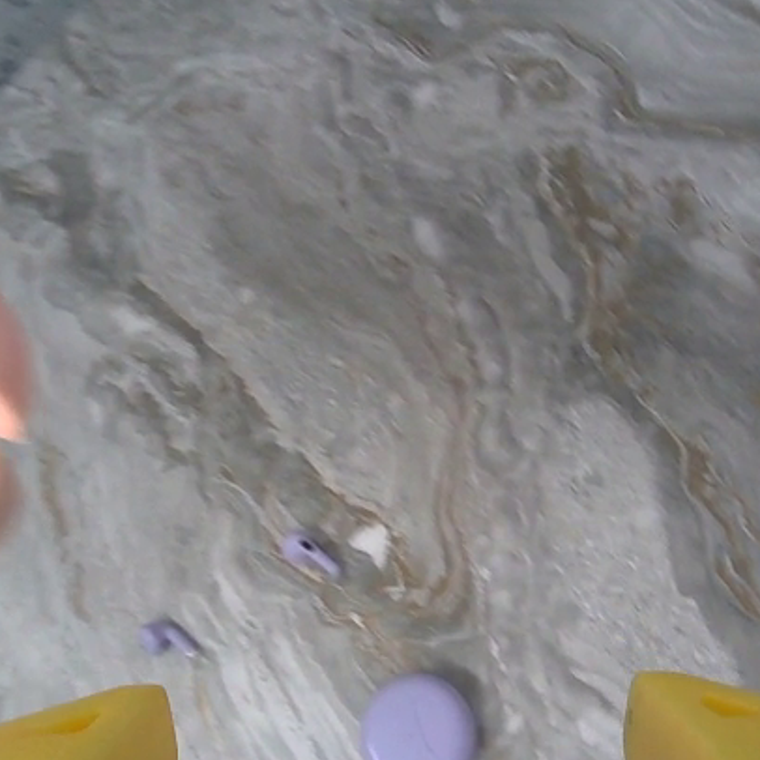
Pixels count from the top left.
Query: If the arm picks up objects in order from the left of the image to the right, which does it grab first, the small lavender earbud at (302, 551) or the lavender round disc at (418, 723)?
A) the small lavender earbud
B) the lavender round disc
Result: A) the small lavender earbud
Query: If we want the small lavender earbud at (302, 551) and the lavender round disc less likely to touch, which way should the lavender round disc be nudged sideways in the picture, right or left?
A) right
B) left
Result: A) right
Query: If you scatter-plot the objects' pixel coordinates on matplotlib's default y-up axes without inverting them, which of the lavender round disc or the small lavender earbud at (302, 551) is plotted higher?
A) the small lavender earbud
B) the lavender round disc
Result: B) the lavender round disc
